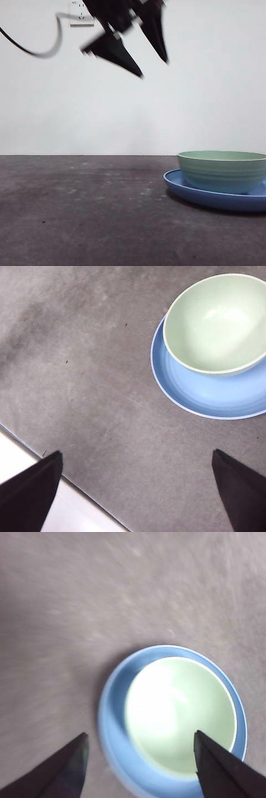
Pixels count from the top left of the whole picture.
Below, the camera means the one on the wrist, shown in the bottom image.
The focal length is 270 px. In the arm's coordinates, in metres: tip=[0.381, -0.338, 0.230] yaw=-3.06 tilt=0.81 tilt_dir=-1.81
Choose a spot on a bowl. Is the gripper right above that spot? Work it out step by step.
Bowl: pixel (180, 714)
Going straight down, the gripper lands at: (85, 770)
Offset right in the picture ≈ 0.121 m
Offset up in the picture ≈ 0.071 m
Picture right, in the arm's axes = (cos(yaw), sin(yaw)) = (cos(-3.06), sin(-3.06)) = (-0.997, -0.082)
Picture up, in the arm's axes = (-sin(yaw), cos(yaw)) = (0.082, -0.997)
Move = offset right × picture right + offset up × picture up = 0.121 × (-0.997, -0.082) + 0.071 × (0.082, -0.997) = (-0.115, -0.081) m
Goal = tip + move = (0.381, -0.338) + (-0.115, -0.081) = (0.266, -0.419) m
Distance to move = √((-0.115)² + (-0.081)²) = 0.141 m
Lined up (within 0.02 m)? 0.141 ≥ 0.02, so no
